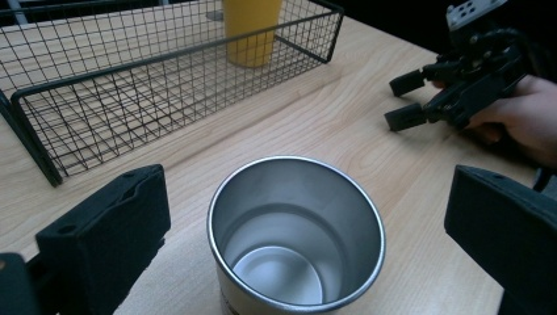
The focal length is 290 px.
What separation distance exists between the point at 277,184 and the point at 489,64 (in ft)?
0.832

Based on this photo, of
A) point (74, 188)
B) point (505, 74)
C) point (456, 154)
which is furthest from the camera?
point (456, 154)

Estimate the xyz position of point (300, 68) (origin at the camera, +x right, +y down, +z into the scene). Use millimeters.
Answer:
(31, -128, 409)

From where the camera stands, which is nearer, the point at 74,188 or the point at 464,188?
the point at 464,188

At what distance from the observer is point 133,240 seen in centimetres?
6.9

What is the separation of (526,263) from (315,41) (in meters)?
0.477

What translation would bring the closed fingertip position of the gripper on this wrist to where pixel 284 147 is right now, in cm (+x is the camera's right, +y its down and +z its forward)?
(-0.4, -1.8, 17.1)

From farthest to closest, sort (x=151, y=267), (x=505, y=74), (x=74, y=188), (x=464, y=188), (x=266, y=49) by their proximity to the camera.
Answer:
(x=266, y=49), (x=505, y=74), (x=74, y=188), (x=151, y=267), (x=464, y=188)

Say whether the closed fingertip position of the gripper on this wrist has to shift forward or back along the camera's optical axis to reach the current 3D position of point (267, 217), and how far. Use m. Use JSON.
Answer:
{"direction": "forward", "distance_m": 0.068}

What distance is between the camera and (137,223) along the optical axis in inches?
2.77

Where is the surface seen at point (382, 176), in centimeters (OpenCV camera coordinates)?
(10.1, 1.8, 27.6)

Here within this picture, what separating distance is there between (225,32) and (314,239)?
0.980ft

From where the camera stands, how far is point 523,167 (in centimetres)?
31.9

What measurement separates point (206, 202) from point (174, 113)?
0.121 metres

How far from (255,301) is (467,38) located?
0.292 metres

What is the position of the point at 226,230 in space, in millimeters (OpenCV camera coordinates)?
(-29, 40, 157)

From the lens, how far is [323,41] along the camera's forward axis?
48.7 cm

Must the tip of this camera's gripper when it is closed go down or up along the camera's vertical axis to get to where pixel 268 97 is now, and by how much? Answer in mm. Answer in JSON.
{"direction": "up", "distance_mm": 80}

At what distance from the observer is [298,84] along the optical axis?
377mm

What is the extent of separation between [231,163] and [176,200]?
5.9 cm

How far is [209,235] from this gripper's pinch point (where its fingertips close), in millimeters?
44

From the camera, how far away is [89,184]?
0.222m

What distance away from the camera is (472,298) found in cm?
20.0

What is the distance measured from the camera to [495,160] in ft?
1.048

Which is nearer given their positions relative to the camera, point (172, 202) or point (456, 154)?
point (172, 202)

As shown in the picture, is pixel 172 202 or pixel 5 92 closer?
pixel 172 202

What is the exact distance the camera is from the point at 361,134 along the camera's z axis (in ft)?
1.046
